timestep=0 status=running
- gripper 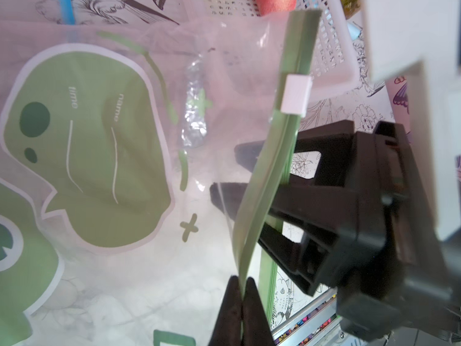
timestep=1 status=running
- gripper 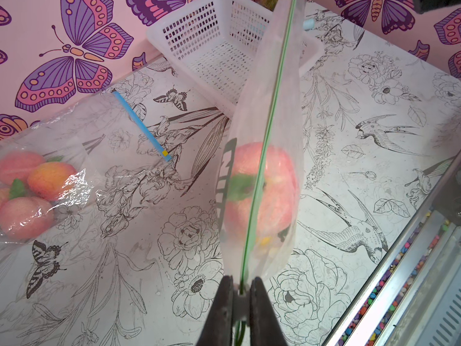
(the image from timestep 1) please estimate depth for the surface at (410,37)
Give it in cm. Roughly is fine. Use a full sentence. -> The distance between the lens and the surface at (410,37) is 55cm.
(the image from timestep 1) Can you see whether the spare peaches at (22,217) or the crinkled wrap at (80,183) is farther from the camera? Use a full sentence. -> Of the spare peaches at (22,217) and the crinkled wrap at (80,183), the more distant from the viewpoint is the crinkled wrap.
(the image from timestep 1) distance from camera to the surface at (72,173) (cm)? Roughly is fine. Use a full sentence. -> The distance between the lens and the surface at (72,173) is 43cm.
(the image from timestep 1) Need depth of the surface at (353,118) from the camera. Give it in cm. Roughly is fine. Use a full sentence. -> From where the picture was taken, the surface at (353,118) is about 47cm away.
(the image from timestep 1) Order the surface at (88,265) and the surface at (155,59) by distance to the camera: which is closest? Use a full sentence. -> The nearer to the camera, of the surface at (88,265) and the surface at (155,59), is the surface at (88,265).
